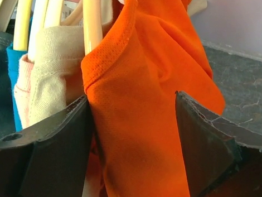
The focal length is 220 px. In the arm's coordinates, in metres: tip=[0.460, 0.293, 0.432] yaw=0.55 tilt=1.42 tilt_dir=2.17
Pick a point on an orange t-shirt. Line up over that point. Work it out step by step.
Orange t-shirt: pixel (149, 83)
Where the gripper would land: (135, 97)
Gap right in the picture ≈ 0.011 m
Gap up in the picture ≈ 0.008 m
Picture right, in the arm's axes = (cos(yaw), sin(yaw)) = (cos(0.55), sin(0.55)) = (0.853, 0.523)
Picture up, in the arm's axes = (-sin(yaw), cos(yaw)) = (-0.523, 0.853)
Move = gap right × picture right + gap up × picture up = 0.011 × (0.853, 0.523) + 0.008 × (-0.523, 0.853) = (0.005, 0.013) m
Target = tip + move = (0.460, 0.293) + (0.005, 0.013) = (0.465, 0.306) m
Length of the move = √(0.005² + 0.013²) = 0.014 m
Lined up before moving (within 0.02 m)? 0.014 < 0.02, so yes
